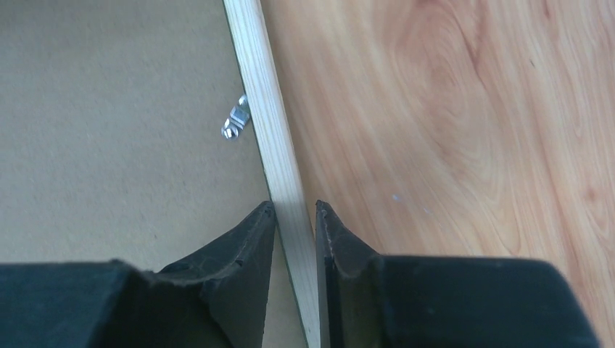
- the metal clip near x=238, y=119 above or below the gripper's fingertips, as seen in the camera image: above
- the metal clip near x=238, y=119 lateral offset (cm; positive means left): 2.6
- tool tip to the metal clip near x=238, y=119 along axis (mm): 32
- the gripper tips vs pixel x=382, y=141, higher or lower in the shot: lower
